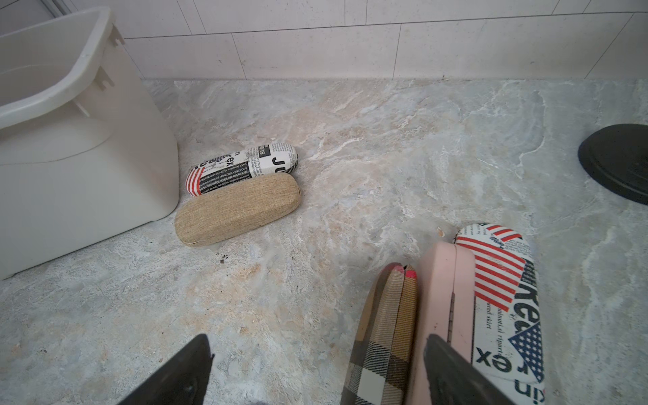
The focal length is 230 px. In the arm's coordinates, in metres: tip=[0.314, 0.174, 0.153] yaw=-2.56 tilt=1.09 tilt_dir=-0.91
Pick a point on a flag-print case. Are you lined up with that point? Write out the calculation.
Flag-print case: pixel (501, 280)
Where the gripper would land if lowered vertically: (337, 370)
Offset right in the image ≈ 0.148 m
Offset up in the image ≈ 0.059 m
Image right, in the arm's axes = (cos(yaw), sin(yaw)) = (cos(-2.56), sin(-2.56)) = (-0.836, -0.549)
Image up, in the arm's axes = (-sin(yaw), cos(yaw)) = (0.549, -0.836)
Move = offset right * image right + offset up * image up = 0.148 * (-0.836, -0.549) + 0.059 * (0.549, -0.836) = (-0.091, -0.131) m
New position = tip + move = (0.314, 0.174) + (-0.091, -0.131) = (0.223, 0.043) m
Distance to move = sqrt((-0.091)^2 + (-0.131)^2) = 0.160 m
Lined up (within 0.02 m)? 0.160 >= 0.02, so no
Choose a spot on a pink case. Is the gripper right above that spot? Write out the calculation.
Pink case: pixel (438, 298)
Where the gripper would land if lowered vertically: (337, 370)
Offset right in the image ≈ 0.081 m
Offset up in the image ≈ 0.038 m
Image right, in the arm's axes = (cos(yaw), sin(yaw)) = (cos(-2.56), sin(-2.56)) = (-0.836, -0.549)
Image up, in the arm's axes = (-sin(yaw), cos(yaw)) = (0.549, -0.836)
Move = offset right * image right + offset up * image up = 0.081 * (-0.836, -0.549) + 0.038 * (0.549, -0.836) = (-0.047, -0.076) m
New position = tip + move = (0.314, 0.174) + (-0.047, -0.076) = (0.267, 0.098) m
Distance to move = sqrt((-0.047)^2 + (-0.076)^2) = 0.089 m
Lined up (within 0.02 m)? 0.089 >= 0.02, so no
